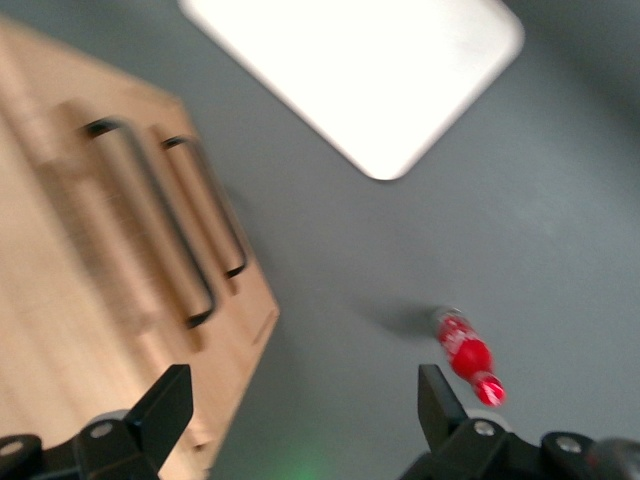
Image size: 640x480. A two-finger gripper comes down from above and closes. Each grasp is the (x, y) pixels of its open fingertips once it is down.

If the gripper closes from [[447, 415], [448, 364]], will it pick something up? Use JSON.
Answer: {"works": false, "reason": "misses"}

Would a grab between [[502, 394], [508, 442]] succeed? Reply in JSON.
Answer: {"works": false, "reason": "misses"}

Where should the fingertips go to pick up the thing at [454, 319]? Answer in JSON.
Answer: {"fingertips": [[455, 392], [513, 370]]}

